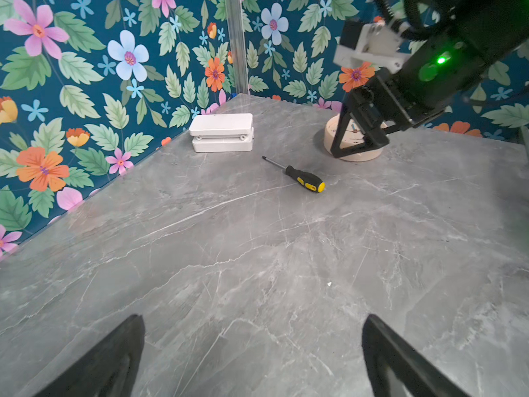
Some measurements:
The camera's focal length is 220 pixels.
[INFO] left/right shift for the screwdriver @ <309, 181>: right: 0.11 metres
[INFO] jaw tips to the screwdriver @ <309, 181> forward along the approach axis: 0.32 metres
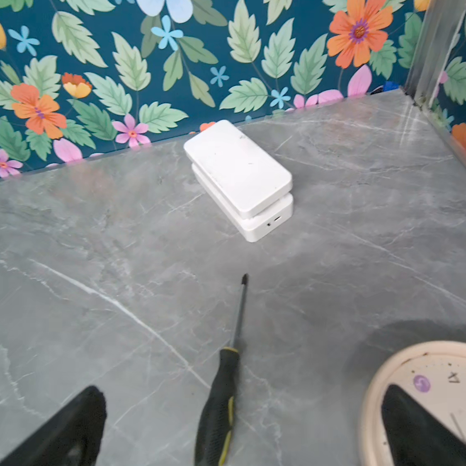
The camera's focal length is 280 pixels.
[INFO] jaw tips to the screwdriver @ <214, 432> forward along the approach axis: 0.06 metres
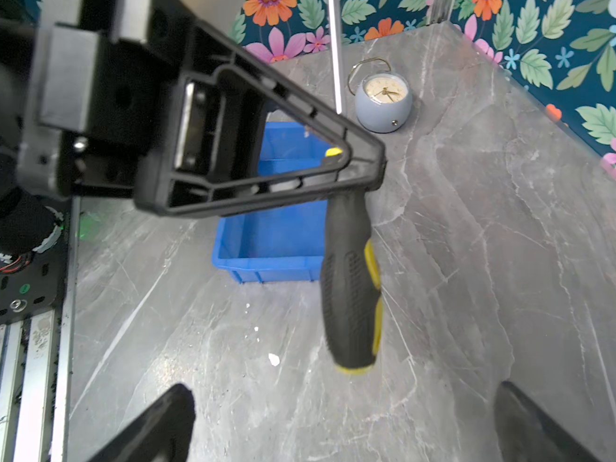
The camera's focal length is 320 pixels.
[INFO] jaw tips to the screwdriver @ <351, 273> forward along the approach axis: 0.03 metres
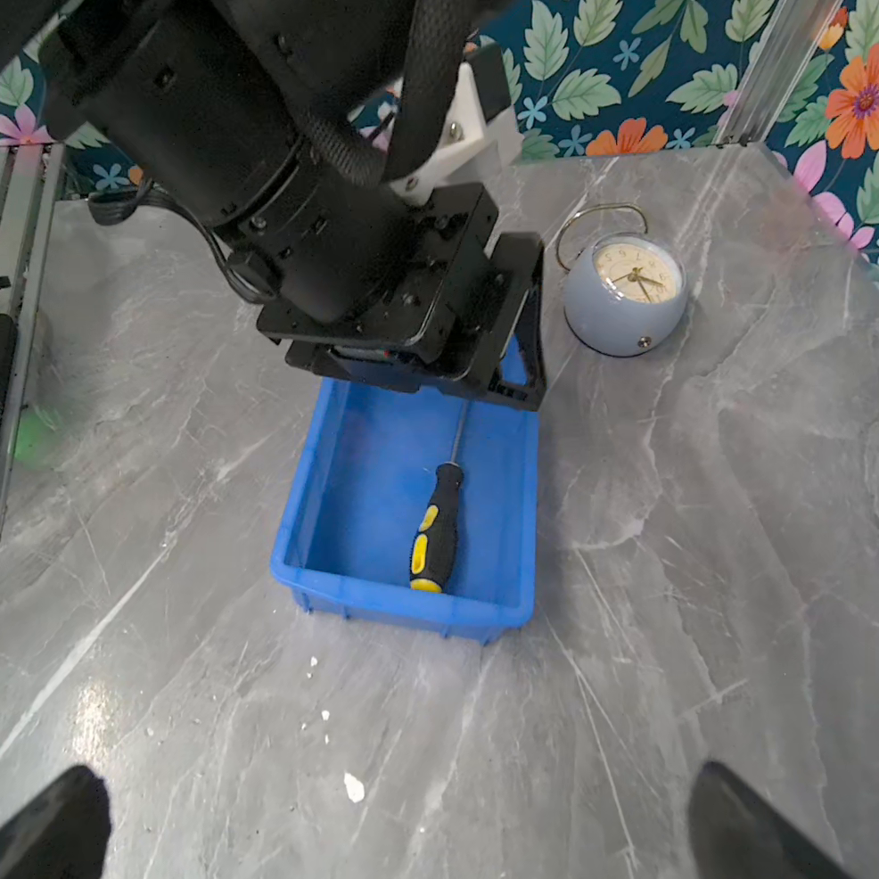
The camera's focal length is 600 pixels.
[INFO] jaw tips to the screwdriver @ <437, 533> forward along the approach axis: 0.23 metres
